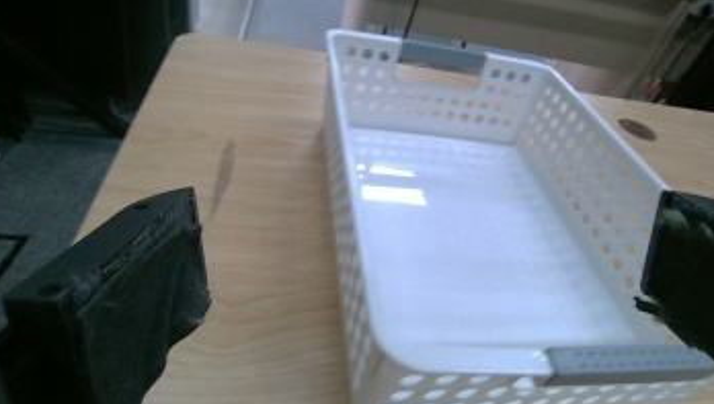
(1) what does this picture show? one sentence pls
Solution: An empty white plastic basket with perforated sides and grey handles sits on a light wood-grain table, with dark gripper fingers at the left and right edges.
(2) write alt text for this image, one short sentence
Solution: An empty white basket on a wooden-looking table, seen between two dark gripper fingers.
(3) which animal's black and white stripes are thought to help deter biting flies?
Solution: The zebra
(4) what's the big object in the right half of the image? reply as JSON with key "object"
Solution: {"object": "white plastic basket"}
(5) What's the camera's distance to the basket at (587, 169)? Write numbers in words.
Solution: thirty-four centimetres
